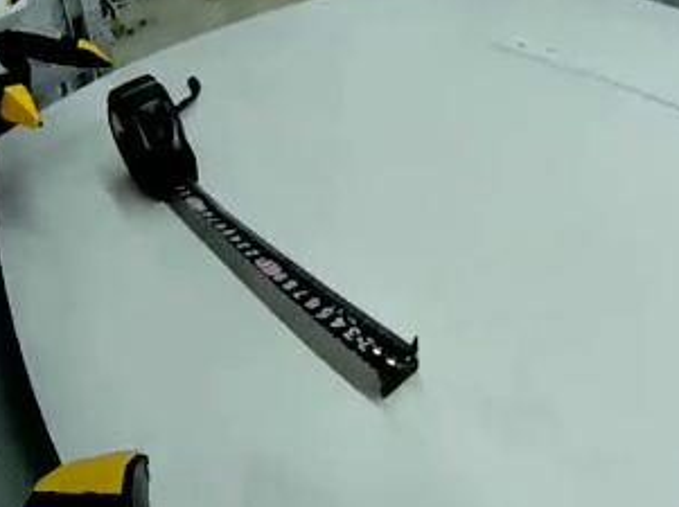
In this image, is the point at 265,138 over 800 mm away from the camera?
no
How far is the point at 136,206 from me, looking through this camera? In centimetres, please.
It's roughly 35.4 cm from the lens.
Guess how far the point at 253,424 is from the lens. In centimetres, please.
The point at 253,424 sits about 21.3 cm away.
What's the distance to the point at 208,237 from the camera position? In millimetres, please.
308 mm from the camera.
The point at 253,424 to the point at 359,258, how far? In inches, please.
Just about 4.6 in.
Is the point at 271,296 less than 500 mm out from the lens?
yes
